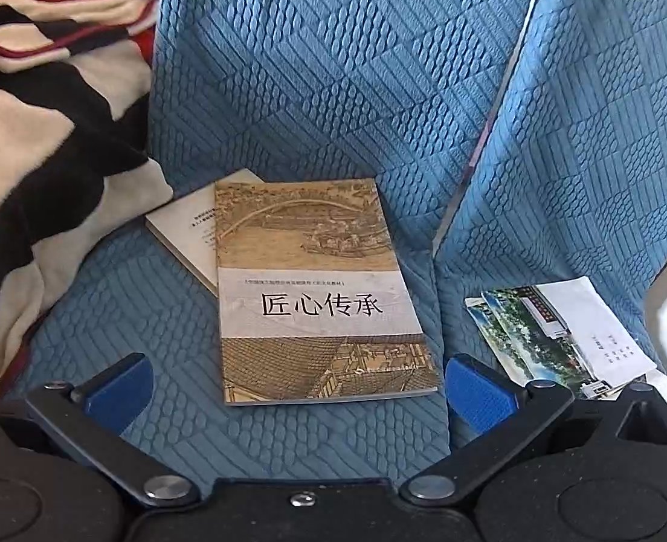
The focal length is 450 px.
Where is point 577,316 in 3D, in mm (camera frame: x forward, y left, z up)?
(510, -309, -61)

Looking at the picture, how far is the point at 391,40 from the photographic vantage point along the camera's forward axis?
0.40m

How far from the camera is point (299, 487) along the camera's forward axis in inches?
2.46

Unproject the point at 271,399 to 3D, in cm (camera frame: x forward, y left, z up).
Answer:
(34.9, 4.8, -10.3)

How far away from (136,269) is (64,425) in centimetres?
36.9

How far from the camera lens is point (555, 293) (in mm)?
538

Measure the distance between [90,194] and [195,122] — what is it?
0.17 meters

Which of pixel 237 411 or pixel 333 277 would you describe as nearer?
pixel 237 411

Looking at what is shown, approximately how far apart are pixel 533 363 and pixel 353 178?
28.9cm

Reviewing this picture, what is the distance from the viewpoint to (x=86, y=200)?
1.117ft

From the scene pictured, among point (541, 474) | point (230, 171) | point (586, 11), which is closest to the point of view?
point (541, 474)

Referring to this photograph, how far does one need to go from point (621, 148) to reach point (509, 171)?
0.15 m

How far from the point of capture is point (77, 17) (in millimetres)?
379

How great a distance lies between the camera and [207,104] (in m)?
0.46

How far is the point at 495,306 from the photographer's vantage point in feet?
1.65

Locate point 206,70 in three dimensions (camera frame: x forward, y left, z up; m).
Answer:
(0.427, 0.131, 0.209)

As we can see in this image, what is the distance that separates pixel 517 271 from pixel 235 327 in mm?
363

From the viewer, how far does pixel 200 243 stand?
1.449ft

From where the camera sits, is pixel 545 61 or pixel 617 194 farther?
pixel 617 194

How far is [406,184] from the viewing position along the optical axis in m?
0.50

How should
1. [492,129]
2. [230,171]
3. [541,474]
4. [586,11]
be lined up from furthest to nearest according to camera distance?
[230,171] > [492,129] > [586,11] > [541,474]

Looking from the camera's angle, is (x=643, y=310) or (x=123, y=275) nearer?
(x=123, y=275)

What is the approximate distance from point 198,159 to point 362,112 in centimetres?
19.6
